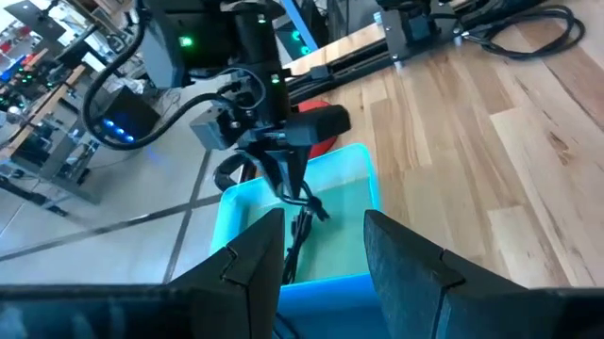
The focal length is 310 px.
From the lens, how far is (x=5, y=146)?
8.440 feet

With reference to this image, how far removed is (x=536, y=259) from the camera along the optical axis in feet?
1.007

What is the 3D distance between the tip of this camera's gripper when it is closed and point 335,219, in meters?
0.354

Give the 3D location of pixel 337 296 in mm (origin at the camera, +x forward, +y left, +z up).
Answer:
(352, -38, -143)

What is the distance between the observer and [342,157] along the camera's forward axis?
45.5 cm

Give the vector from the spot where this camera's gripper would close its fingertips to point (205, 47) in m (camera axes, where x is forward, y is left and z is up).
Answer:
(0.162, 0.098, 0.131)

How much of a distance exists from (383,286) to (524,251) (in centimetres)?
31.1

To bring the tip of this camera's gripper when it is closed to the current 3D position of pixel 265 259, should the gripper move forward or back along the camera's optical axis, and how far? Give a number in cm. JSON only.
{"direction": "back", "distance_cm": 3.9}

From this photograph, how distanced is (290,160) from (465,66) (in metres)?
0.369

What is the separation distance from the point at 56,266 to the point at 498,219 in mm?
3631

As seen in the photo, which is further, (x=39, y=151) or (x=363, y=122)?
(x=39, y=151)

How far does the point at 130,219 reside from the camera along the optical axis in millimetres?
2647

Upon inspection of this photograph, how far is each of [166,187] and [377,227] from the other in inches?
112.27

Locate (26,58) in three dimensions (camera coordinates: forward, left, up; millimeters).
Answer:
(3306, 3033, 1246)

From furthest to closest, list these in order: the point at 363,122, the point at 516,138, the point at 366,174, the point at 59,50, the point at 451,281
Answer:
the point at 59,50
the point at 363,122
the point at 366,174
the point at 516,138
the point at 451,281

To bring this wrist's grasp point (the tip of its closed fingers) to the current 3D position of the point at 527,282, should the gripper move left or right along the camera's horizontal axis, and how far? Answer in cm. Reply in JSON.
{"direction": "right", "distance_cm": 21.1}

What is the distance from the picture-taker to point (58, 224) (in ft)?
11.024

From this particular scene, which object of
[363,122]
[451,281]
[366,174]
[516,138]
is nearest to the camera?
[451,281]

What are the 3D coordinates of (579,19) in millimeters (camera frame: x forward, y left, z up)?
(448, -407, 227)

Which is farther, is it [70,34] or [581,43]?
[70,34]

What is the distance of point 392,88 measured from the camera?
56.6cm

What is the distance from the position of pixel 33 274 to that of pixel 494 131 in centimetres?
397.6

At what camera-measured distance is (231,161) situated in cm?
61.7

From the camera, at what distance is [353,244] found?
41.9cm

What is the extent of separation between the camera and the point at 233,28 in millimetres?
290

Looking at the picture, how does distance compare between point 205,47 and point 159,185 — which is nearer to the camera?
point 205,47

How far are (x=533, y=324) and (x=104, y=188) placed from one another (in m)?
3.965
